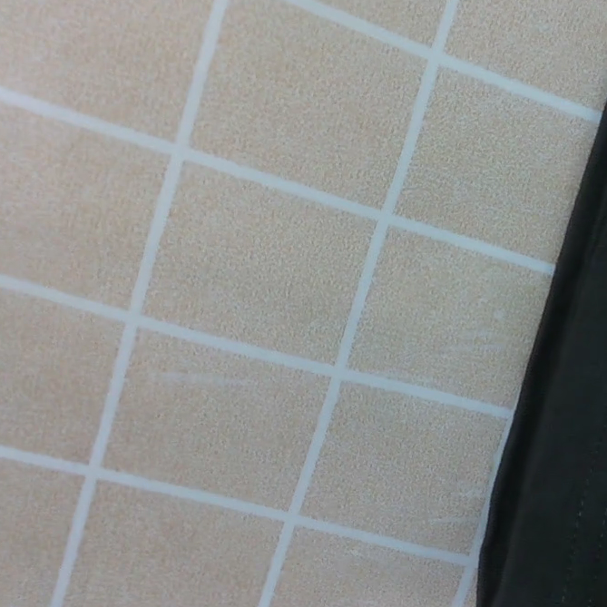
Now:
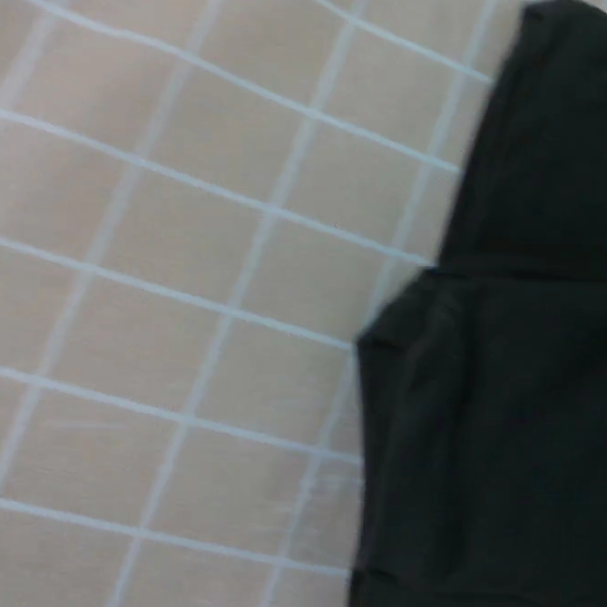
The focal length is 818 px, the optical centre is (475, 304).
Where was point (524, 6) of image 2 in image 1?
out of view
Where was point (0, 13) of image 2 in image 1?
out of view
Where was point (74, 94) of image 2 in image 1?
out of view
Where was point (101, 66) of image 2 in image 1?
out of view
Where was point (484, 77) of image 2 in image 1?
out of view
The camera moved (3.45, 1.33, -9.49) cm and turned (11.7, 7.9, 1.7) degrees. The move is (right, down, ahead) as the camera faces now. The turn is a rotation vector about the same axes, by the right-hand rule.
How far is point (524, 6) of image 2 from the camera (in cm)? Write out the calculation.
Match in image 1: out of view, so can't triangulate
Depth ≈ 34.3 cm
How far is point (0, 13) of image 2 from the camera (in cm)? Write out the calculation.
Match in image 1: out of view, so can't triangulate
Depth ≈ 27.9 cm
